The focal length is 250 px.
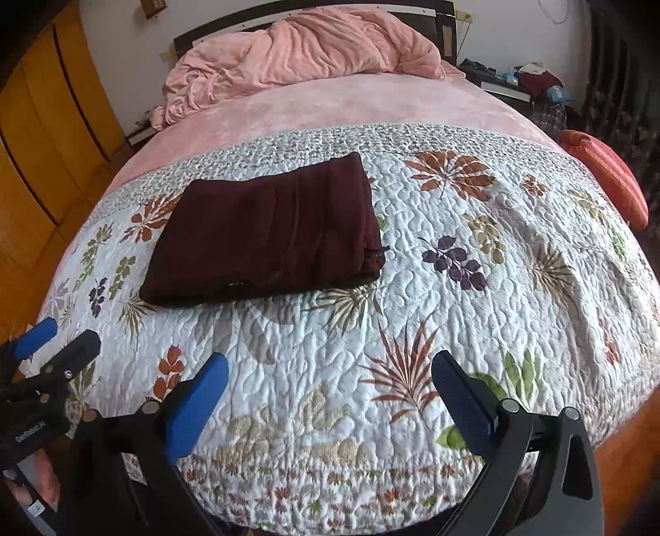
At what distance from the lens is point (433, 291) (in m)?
0.269

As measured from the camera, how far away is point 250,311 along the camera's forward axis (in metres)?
0.283

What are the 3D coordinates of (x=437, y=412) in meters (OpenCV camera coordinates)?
(0.098, 0.120, 0.195)

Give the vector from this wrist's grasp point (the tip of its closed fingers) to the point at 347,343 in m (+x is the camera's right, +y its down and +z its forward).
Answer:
(0.017, 0.026, 0.119)

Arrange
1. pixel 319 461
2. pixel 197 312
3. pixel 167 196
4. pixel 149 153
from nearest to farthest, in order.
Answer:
pixel 319 461 → pixel 197 312 → pixel 167 196 → pixel 149 153

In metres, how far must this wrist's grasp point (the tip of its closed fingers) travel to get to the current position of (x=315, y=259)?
0.118

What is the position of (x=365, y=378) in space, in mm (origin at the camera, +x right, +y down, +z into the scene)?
(34, 92, 228)

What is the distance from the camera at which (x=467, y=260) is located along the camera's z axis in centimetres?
28.2

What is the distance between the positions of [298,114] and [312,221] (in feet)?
1.837

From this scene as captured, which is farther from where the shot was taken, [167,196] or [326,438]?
[167,196]

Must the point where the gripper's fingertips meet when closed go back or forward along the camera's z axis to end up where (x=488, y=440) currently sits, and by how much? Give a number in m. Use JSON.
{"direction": "back", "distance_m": 0.073}

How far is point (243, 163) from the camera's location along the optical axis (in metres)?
0.470

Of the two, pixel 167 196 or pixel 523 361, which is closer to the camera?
pixel 523 361

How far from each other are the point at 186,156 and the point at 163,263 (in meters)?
0.505

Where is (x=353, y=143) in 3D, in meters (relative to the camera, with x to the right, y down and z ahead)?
(0.049, -0.284, 0.464)

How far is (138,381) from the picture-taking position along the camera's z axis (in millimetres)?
244

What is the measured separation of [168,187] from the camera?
484 millimetres

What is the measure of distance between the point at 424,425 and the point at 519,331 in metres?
0.149

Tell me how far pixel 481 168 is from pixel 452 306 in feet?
0.944

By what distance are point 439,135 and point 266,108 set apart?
0.595 meters

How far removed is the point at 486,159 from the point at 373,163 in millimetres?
246

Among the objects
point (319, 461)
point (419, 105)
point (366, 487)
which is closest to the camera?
point (366, 487)

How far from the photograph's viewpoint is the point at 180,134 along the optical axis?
0.760 metres

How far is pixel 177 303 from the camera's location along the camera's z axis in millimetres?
285

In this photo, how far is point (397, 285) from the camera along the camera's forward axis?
0.909ft

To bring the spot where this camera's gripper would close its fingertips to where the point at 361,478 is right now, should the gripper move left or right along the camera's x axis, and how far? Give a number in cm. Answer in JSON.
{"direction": "right", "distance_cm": 2.7}

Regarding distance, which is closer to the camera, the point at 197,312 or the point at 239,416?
the point at 239,416
